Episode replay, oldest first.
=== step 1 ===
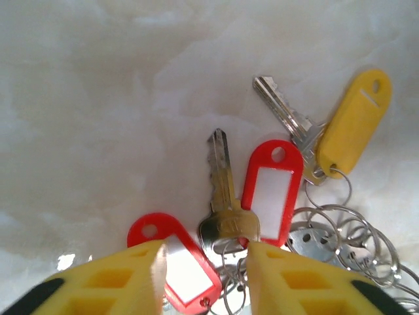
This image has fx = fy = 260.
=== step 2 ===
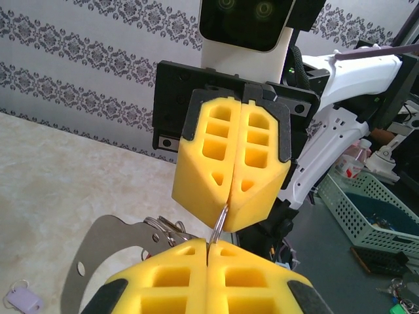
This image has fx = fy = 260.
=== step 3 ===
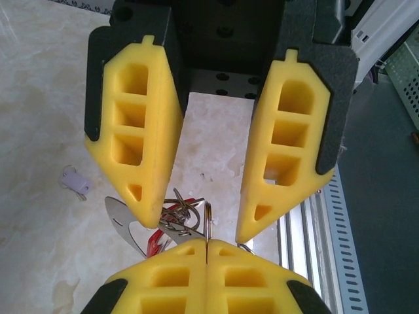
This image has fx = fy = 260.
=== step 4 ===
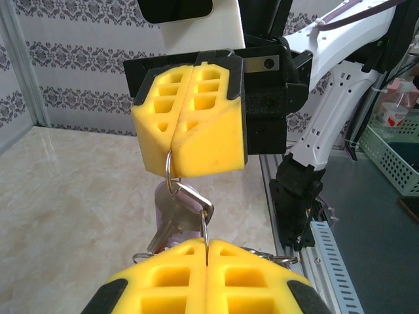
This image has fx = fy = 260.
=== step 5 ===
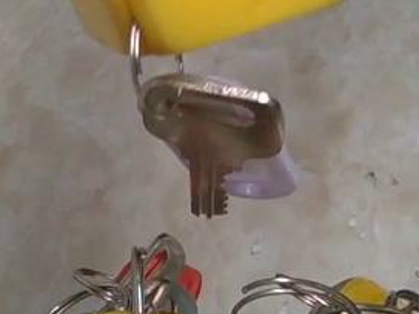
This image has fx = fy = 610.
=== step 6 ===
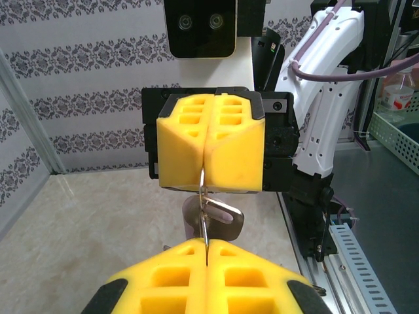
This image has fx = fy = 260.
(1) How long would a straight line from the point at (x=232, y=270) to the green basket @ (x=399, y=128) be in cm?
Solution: 85.4
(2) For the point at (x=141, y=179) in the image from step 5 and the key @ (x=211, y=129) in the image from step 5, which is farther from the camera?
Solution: point at (x=141, y=179) in the image from step 5
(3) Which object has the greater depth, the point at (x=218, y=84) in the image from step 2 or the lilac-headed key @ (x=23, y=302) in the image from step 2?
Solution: lilac-headed key @ (x=23, y=302) in the image from step 2
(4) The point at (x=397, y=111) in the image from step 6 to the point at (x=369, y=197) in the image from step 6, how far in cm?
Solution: 29.2
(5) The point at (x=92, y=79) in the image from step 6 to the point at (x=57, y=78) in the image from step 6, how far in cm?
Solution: 10.2
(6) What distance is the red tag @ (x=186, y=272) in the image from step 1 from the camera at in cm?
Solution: 10.3
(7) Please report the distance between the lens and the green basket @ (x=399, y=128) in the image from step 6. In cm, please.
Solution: 72.1
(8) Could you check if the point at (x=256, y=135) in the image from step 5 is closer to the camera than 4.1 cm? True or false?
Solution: False.
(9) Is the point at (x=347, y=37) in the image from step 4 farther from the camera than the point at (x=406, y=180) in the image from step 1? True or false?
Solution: True.
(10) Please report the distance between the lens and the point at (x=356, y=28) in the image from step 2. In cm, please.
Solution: 63.3
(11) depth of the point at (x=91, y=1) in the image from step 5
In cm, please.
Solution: 9.4
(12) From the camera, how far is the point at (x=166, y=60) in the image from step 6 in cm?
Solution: 69.9
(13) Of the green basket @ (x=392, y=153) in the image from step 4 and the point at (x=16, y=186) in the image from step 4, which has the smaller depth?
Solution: point at (x=16, y=186) in the image from step 4
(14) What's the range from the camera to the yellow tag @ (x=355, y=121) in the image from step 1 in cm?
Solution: 10.7
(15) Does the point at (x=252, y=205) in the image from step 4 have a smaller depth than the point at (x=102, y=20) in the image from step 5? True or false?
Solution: False.
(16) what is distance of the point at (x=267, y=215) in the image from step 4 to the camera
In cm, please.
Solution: 58.4
